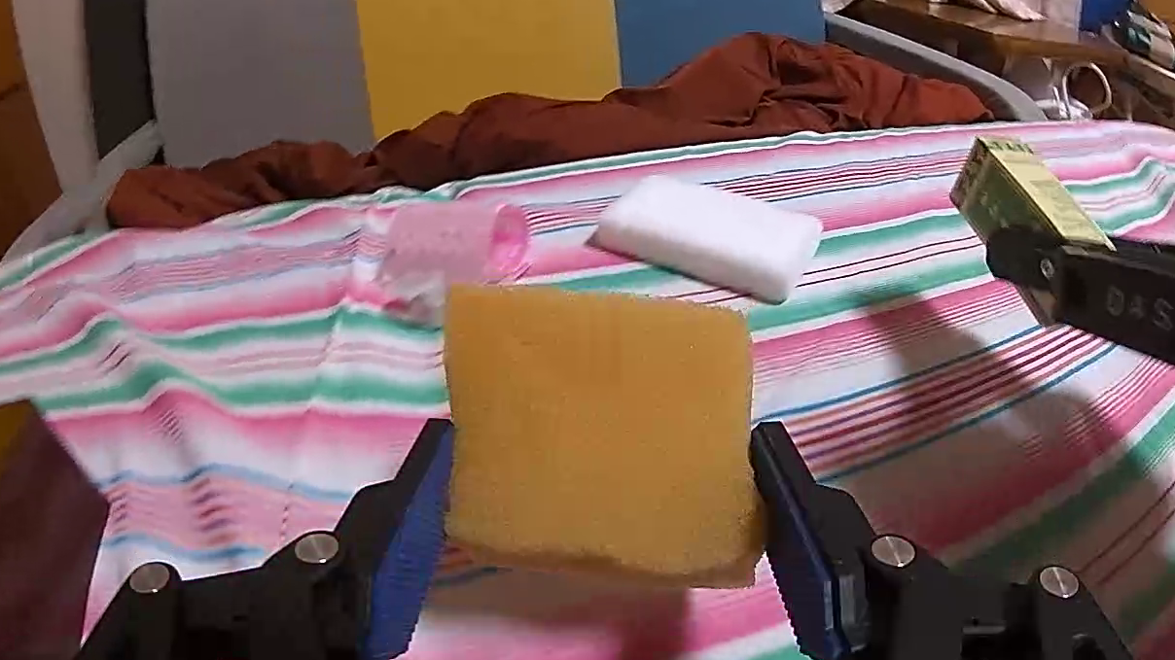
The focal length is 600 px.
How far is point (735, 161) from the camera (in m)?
0.369
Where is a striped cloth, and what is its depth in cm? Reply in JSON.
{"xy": [225, 372], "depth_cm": 21.7}
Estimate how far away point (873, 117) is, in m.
0.616
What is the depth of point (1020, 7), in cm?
101.2
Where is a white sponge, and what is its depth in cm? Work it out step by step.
Location: (716, 236)
Edges: (614, 204), (807, 264)
Size in pixels = sqrt((807 - 614)^2 + (264 - 204)^2) = 202 px
Actual size: about 9.5 cm
Distance from the camera = focal length * actual size / size in pixels = 600 * 9.5 / 202 = 28.2 cm
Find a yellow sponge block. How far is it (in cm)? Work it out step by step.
Location: (603, 416)
Edges: (455, 436), (748, 436)
Size in pixels = 748 - 455 = 293 px
Actual size: about 5.6 cm
Distance from the camera = focal length * actual size / size in pixels = 600 * 5.6 / 293 = 11.5 cm
